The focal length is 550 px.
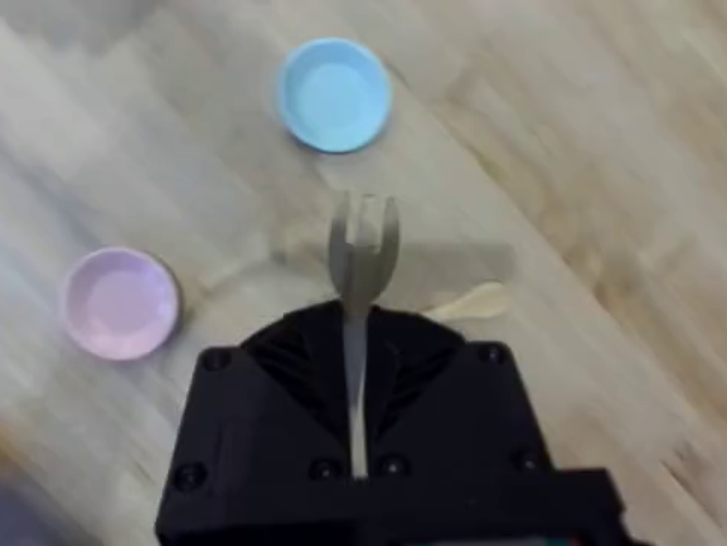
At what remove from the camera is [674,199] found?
42.9 cm

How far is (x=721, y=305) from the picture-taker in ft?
1.439

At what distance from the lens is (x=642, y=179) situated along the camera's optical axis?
1.395 feet

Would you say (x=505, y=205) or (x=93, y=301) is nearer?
(x=93, y=301)

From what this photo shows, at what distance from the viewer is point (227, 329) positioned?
401mm

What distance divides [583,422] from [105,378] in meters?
0.359

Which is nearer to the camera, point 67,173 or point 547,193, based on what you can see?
point 67,173

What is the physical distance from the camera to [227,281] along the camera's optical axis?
398 mm

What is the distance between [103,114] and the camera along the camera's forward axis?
38.1cm

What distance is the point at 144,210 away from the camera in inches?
15.30

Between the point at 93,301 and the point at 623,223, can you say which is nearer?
the point at 93,301

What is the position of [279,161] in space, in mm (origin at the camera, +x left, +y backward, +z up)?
(61, -396, 80)

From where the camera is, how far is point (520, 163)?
41.4 centimetres

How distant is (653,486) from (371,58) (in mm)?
392

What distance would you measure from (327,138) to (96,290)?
0.195 meters

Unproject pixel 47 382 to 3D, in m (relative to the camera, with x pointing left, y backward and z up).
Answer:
(0.225, -0.390, -0.078)

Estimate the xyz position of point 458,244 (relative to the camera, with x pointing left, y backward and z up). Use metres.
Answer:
(-0.070, -0.414, 0.021)

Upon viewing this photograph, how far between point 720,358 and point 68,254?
0.497 metres

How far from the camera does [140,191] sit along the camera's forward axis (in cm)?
38.7

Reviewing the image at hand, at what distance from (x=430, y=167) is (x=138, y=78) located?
0.710 ft

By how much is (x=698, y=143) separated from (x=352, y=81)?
0.269 metres
